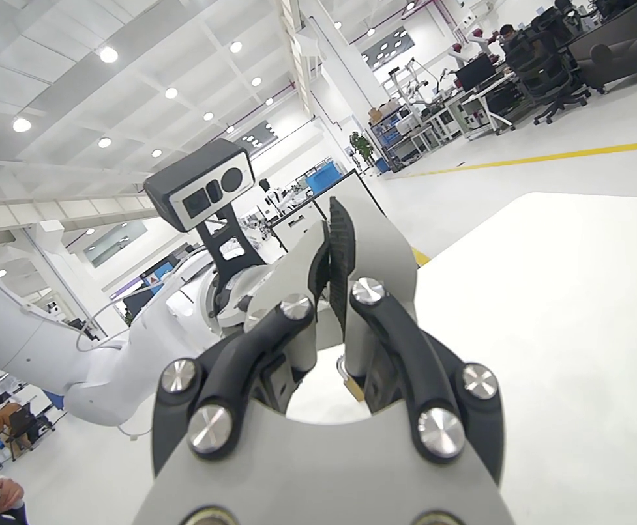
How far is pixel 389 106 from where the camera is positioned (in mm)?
5922

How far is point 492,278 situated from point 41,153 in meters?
6.30

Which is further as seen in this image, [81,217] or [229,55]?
[81,217]

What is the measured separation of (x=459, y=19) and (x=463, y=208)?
5795 millimetres

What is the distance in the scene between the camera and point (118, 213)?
253.91 inches

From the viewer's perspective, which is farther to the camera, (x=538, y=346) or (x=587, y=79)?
(x=587, y=79)

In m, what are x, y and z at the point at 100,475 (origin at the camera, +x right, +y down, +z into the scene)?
(-1.879, 1.847, 2.750)

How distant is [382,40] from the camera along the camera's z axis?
6.36 m

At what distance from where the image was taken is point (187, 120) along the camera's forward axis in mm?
6040

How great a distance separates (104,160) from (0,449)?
4.75 meters

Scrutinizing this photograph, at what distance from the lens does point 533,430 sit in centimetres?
25.0

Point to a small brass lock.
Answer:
(355, 390)

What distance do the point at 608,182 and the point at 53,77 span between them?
18.063ft

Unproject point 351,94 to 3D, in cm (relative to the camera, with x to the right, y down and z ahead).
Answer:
(65.7, -316.6, 553.5)

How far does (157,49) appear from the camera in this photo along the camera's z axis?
13.070 ft

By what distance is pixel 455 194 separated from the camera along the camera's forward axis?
336.6cm

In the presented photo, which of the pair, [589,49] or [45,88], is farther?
[45,88]

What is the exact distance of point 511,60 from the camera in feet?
11.13
